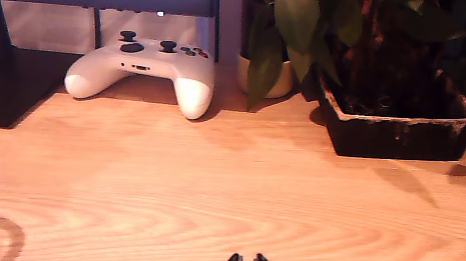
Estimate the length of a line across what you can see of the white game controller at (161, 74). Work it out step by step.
Real size ≈ 14.8 cm
Edges: (79, 59), (214, 85)
Apparent size = sqrt((214 - 79)^2 + (85 - 59)^2) = 137 px
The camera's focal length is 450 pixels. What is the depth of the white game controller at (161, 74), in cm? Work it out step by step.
Distance = focal length * real size / apparent size = 450 * 14.8 / 137 = 48.6 cm
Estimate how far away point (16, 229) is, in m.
0.314
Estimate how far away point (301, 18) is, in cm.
36.4
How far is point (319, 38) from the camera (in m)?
0.397
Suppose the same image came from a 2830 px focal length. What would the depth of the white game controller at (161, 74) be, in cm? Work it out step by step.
Distance = focal length * real size / apparent size = 2830 * 14.8 / 137 = 305.7 cm
